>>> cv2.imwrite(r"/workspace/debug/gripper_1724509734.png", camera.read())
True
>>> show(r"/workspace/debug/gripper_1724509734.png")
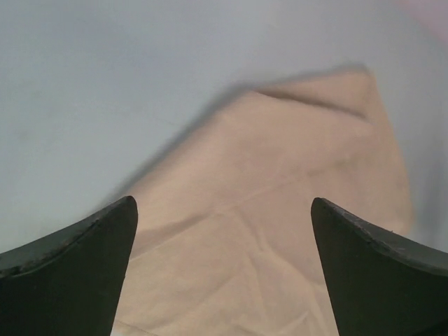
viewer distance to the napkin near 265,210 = 37.1 centimeters.
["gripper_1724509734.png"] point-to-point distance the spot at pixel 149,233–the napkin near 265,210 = 14.3 centimeters.
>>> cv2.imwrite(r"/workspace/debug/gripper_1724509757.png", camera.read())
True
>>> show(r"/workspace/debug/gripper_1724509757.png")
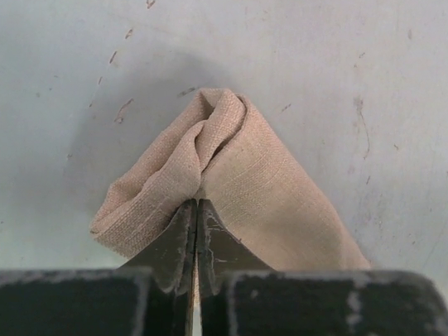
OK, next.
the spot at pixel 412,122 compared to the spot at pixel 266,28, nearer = The spot at pixel 266,28.
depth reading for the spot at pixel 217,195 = 14.8 centimeters.
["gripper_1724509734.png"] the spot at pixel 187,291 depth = 31.8 centimeters.
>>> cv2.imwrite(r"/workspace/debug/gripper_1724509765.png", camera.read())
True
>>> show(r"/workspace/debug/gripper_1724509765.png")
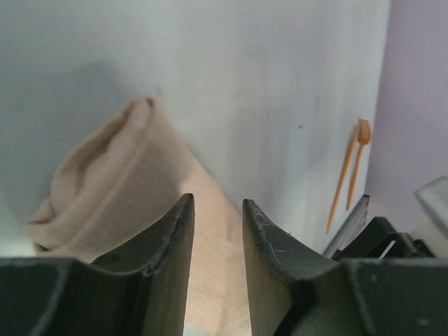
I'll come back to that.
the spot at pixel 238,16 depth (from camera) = 20.4 centimeters.
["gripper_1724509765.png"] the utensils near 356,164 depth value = 55.1 centimeters.
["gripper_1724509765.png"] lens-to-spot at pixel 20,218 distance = 12.0 centimeters.
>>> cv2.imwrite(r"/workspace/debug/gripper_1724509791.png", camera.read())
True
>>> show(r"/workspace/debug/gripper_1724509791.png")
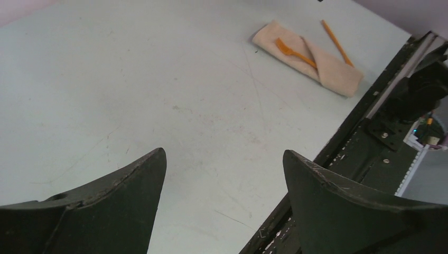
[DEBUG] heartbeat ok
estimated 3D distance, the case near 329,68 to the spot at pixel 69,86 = 55.5 centimeters.
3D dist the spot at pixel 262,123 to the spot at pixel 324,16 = 38.6 centimeters.
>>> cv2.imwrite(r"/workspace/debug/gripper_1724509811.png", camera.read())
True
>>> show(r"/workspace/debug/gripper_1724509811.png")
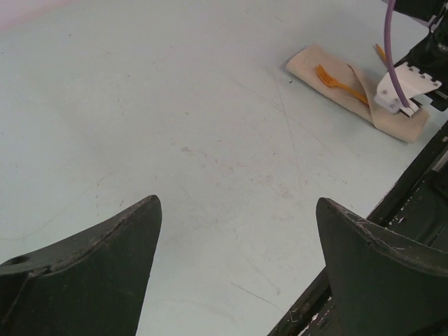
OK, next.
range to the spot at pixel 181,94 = 53.0 centimeters.
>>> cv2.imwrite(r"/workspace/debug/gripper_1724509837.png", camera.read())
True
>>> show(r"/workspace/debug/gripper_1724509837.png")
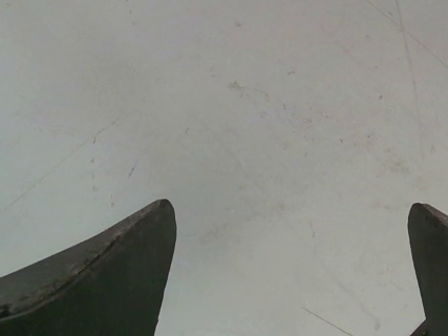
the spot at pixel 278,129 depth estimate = 41.6 centimeters.
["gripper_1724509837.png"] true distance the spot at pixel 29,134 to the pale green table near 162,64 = 13.6 centimeters.
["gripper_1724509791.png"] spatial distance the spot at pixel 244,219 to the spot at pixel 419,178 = 35.1 centimeters.
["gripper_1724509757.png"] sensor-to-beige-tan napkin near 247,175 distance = 15.3 centimeters.
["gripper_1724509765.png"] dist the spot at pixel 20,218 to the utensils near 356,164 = 54.0 centimeters.
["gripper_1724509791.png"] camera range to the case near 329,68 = 50.3 centimeters.
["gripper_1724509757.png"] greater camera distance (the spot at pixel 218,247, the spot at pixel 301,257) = The spot at pixel 301,257.
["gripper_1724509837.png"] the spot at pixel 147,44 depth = 46.0 centimeters.
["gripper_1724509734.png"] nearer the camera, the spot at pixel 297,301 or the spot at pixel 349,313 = The spot at pixel 349,313.
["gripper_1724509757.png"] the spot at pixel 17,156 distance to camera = 11.6 centimeters.
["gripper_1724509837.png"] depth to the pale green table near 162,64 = 45.1 centimeters.
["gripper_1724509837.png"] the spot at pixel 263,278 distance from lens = 37.4 centimeters.
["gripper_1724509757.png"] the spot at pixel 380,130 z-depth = 24.4 centimeters.
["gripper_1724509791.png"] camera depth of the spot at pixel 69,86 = 45.9 centimeters.
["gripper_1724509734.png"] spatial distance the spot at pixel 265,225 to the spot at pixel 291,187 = 6.4 centimeters.
